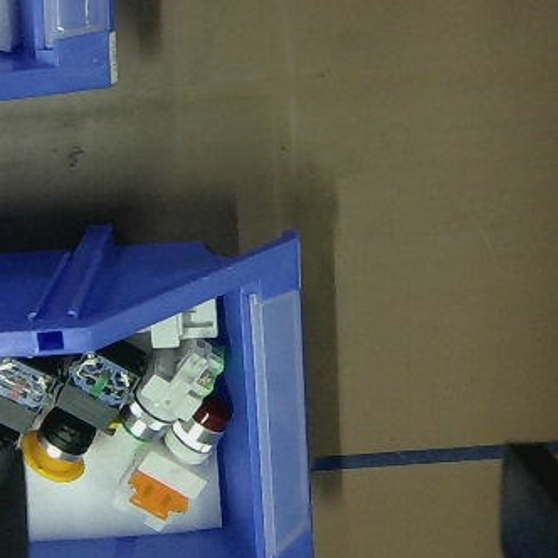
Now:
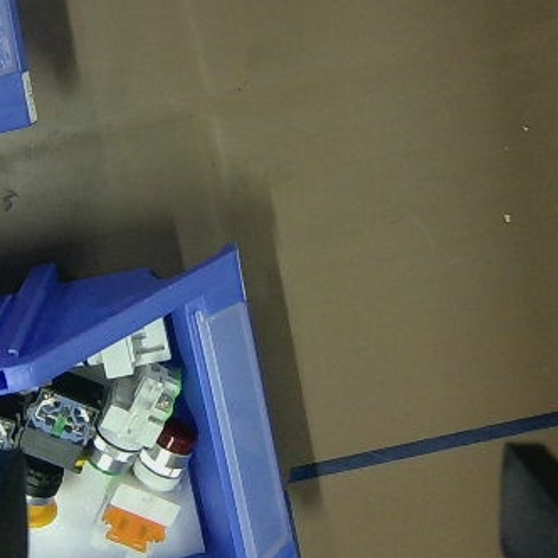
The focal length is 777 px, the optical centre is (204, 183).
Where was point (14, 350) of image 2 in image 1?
[73, 311]
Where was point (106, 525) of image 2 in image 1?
[131, 489]
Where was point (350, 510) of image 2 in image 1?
[368, 506]
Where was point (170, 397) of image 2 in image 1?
[212, 374]
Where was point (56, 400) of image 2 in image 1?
[99, 362]
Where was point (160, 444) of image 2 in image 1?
[195, 419]
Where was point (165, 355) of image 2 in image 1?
[212, 332]
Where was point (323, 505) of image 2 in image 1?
[343, 497]
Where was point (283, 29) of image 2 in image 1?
[375, 19]
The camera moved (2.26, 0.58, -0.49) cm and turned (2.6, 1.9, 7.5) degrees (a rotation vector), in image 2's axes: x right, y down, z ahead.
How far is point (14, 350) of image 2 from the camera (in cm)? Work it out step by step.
Match in image 1: (73, 311)
Lens distortion: small
Corrected for the turn = (73, 311) rotated by (-2.6, -1.9, -7.5) degrees = (66, 366)
Parallax in x = 66 - 14 = 52 px
Pixels from centre = 66 - 204 = -138 px
Depth = (focal length · move right - pixels from centre · move ahead) / parallax = (777 · 2.26 - (-138) · (-0.49)) / 52 = (1756.02 - 67.62) / 52 = 1688.4 / 52 = 32.5 cm
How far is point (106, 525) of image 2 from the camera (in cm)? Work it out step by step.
Match in image 1: (131, 489)
Lens distortion: small
Corrected for the turn = (131, 489) rotated by (-2.6, -1.9, -7.5) degrees = (147, 540)
Parallax in x = 147 - 106 = 41 px
Pixels from centre = 147 - 204 = -57 px
Depth = (focal length · move right - pixels from centre · move ahead) / parallax = (777 · 2.26 - (-57) · (-0.49)) / 41 = (1756.02 - 27.93) / 41 = 1728.09 / 41 = 42.1 cm
